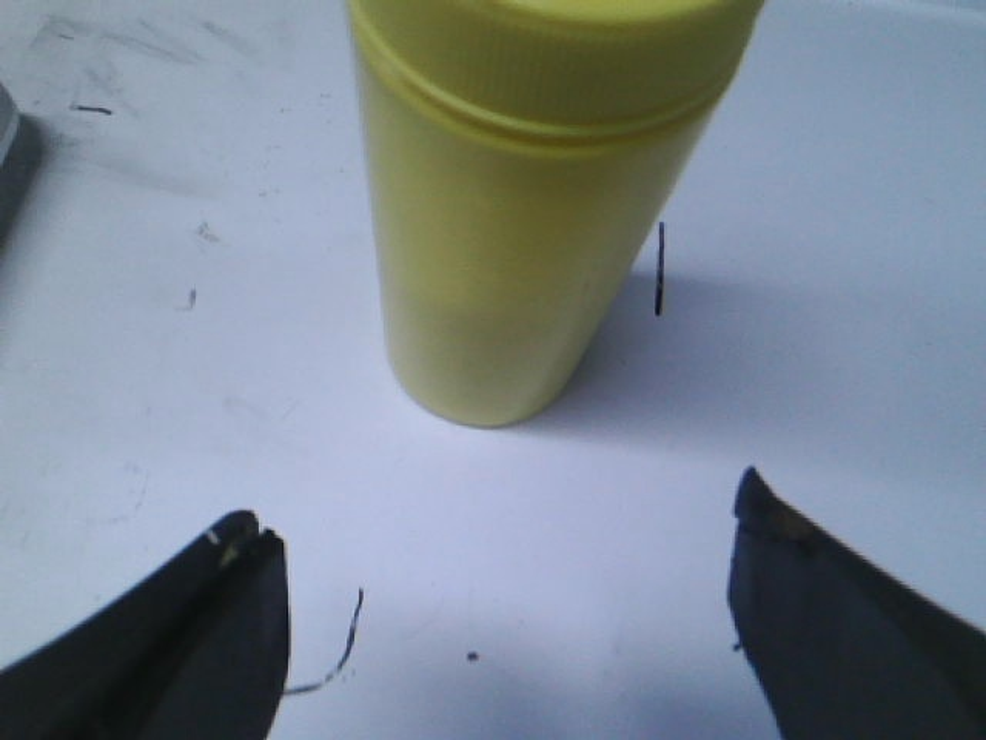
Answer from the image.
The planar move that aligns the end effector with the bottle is 0.3 cm right and 6.3 cm up.
